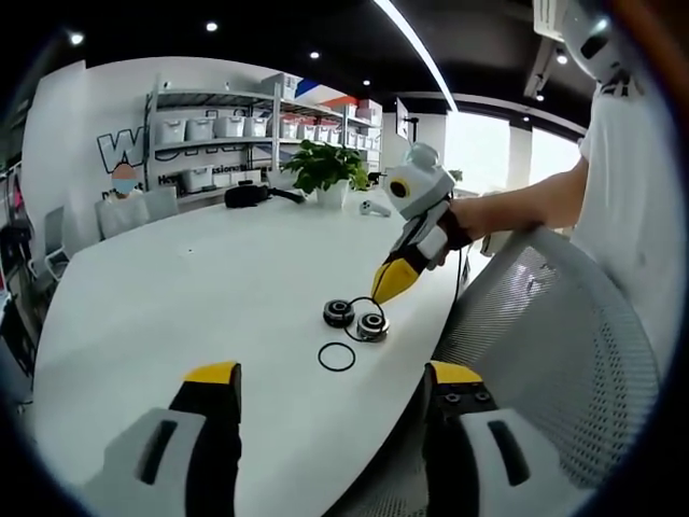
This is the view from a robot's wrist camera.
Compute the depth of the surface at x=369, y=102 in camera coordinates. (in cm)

about 414.6 centimeters

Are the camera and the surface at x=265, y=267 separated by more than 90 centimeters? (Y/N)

N

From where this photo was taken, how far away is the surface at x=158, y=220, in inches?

about 33.3 inches

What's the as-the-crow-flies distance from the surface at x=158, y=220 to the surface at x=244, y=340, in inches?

about 40.1 inches

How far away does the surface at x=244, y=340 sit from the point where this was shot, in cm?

about 26.3 centimeters

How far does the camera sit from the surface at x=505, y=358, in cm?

about 18.7 centimeters

